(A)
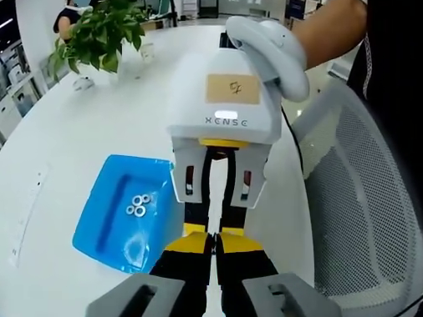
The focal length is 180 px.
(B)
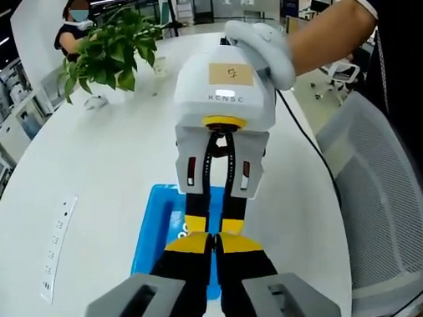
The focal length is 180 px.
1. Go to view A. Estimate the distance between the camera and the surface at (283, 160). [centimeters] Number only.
32.0
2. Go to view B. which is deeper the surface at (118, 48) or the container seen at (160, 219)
surface at (118, 48)
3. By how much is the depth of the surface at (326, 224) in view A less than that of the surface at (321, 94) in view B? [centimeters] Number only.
156.1
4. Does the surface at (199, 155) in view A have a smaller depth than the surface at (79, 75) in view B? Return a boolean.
True
